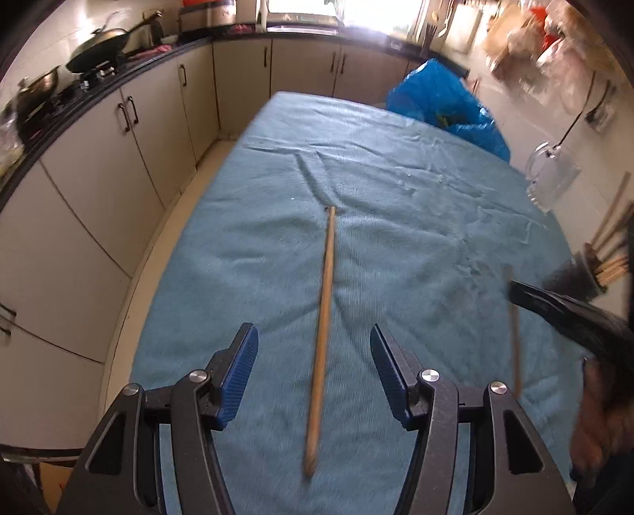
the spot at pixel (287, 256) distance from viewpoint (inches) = 8.5
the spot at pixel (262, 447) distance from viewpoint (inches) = 5.2
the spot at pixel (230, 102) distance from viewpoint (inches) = 48.2
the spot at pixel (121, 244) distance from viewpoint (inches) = 29.3
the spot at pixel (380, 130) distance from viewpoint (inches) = 14.4
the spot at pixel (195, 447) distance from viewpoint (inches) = 1.7
